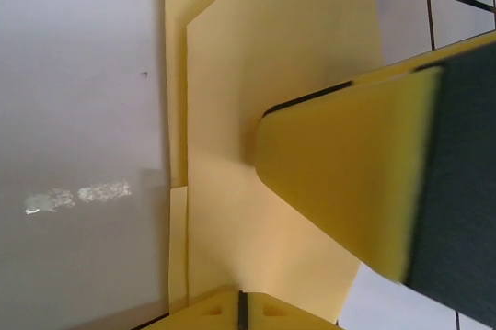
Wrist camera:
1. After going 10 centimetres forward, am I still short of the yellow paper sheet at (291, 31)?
no
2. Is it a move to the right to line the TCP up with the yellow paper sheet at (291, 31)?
yes
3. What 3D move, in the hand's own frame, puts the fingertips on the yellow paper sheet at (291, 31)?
right by 1.5 centimetres; up by 6.3 centimetres; forward by 5.1 centimetres
